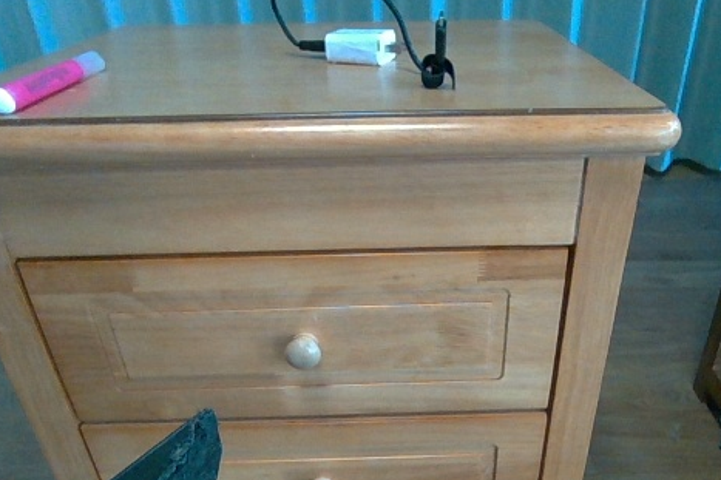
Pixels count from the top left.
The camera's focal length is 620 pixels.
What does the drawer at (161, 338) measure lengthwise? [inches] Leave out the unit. 15
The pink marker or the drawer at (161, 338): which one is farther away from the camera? drawer
